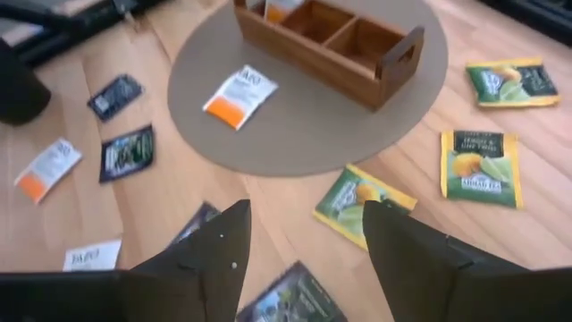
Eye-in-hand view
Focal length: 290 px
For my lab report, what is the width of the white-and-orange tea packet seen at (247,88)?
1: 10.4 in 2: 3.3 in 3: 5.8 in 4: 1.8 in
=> 2
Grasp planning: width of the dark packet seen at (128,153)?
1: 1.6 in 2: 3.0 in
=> 2
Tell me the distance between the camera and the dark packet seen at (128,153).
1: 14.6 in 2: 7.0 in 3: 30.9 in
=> 1
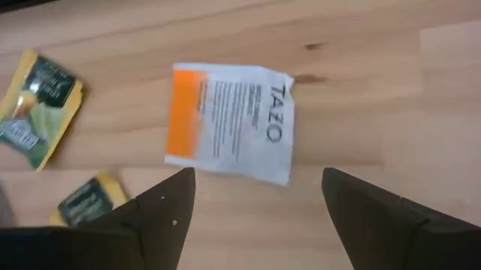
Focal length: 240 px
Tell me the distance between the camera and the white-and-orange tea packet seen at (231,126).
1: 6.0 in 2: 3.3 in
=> 1
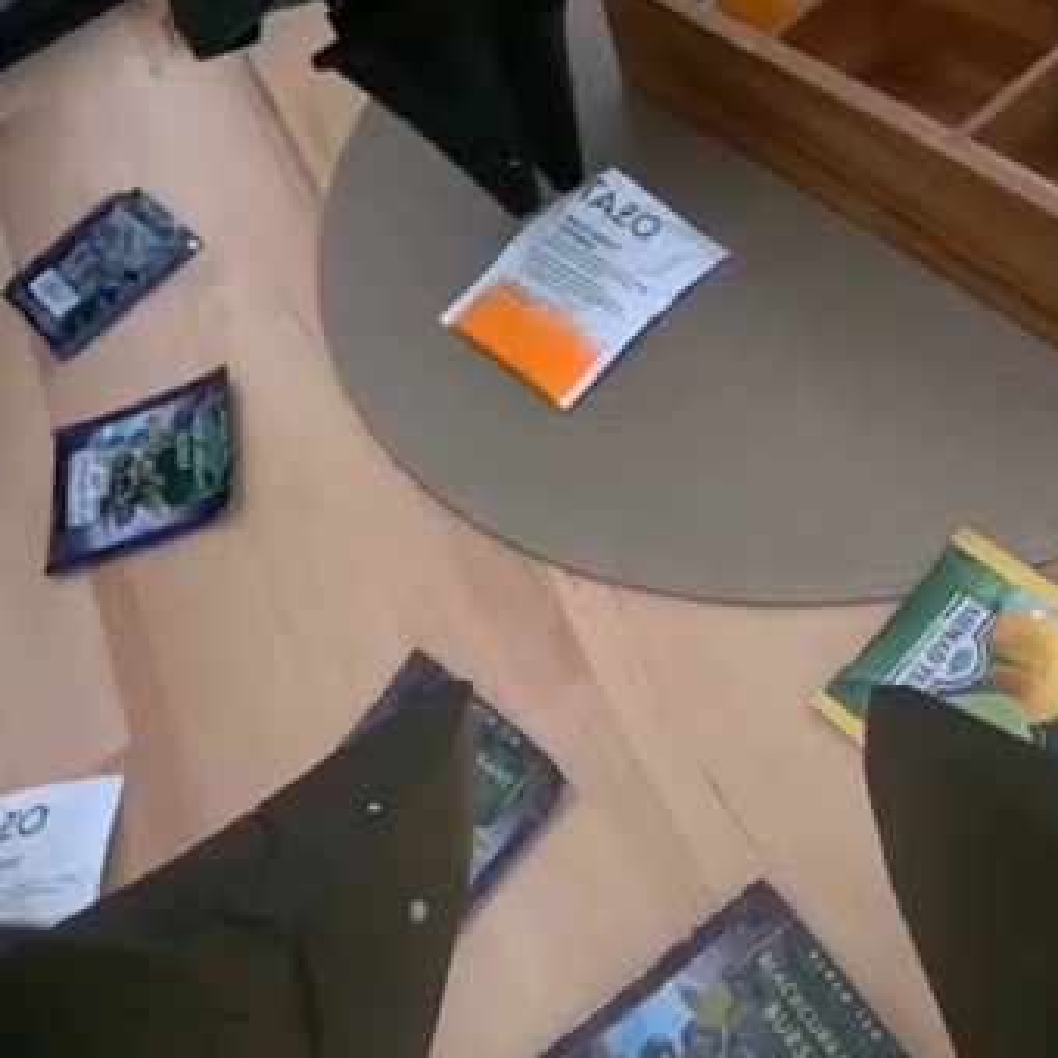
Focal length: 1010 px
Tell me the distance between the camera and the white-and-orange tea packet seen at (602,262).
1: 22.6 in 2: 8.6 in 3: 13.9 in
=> 3
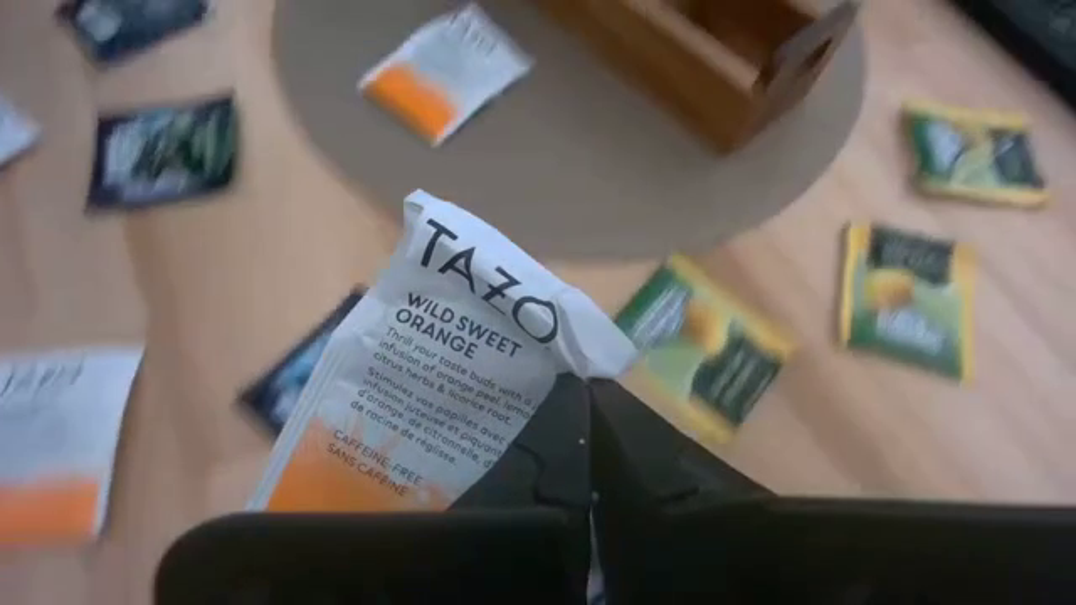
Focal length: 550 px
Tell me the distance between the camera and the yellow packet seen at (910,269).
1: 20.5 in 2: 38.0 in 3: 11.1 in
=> 3
